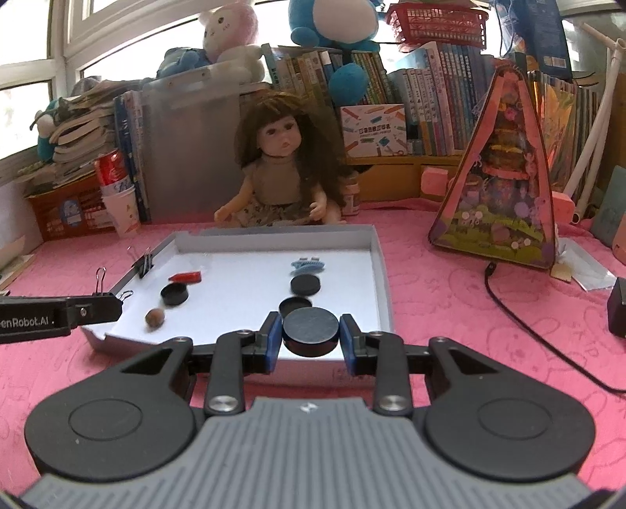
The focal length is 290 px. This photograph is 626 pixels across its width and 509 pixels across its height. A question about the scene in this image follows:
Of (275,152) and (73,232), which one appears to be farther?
(73,232)

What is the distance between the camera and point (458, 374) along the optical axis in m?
0.064

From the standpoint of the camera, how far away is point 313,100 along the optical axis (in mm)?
510

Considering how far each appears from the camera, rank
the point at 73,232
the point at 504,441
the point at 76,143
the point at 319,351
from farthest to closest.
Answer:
the point at 73,232 > the point at 76,143 > the point at 319,351 > the point at 504,441

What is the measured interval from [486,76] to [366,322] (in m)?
0.544

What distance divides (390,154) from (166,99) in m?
0.461

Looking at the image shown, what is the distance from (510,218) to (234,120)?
19.09 inches

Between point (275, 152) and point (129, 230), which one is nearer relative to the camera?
point (275, 152)

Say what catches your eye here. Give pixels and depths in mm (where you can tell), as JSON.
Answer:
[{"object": "open black lid", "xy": [294, 304]}, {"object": "black round cap", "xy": [311, 331], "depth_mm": 133}, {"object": "blue hair clip", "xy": [307, 265], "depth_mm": 347}, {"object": "small brown nut", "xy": [155, 317], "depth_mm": 269}, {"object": "black disc", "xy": [305, 284], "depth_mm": 316}]

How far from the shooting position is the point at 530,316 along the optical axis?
23.3cm

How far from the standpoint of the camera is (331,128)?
1.468 ft

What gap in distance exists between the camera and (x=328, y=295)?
307 mm

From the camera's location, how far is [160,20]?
0.541m

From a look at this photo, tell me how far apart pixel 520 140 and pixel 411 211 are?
253 mm

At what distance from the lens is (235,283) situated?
0.342 meters

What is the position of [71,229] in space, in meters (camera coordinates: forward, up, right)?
(0.582, 0.053, -0.631)

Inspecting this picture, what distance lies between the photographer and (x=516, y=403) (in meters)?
0.047

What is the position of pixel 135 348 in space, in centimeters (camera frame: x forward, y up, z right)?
(21.3, -8.7, -15.3)
